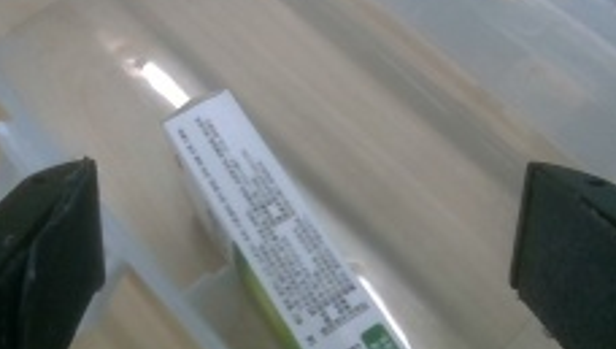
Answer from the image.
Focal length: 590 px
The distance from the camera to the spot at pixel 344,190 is 303 mm.
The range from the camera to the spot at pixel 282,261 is 187 mm.
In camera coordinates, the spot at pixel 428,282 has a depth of 288 mm.
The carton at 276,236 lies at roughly 190 mm from the camera.
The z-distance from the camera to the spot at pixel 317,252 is 190 mm.
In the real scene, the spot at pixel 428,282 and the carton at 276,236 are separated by 123 mm, point to point.
